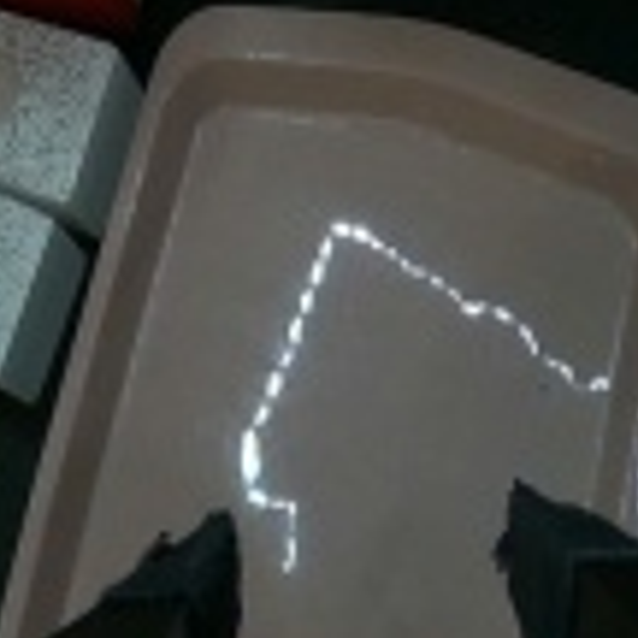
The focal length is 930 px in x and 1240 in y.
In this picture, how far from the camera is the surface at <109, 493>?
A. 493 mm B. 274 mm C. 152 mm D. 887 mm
B
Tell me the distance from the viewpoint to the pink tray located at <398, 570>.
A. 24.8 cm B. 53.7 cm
A
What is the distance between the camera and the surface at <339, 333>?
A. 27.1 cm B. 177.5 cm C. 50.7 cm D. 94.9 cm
A
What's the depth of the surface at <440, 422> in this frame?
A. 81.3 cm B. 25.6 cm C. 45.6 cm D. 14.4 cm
B
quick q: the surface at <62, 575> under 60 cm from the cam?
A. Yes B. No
A
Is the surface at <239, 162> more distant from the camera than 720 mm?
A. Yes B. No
B
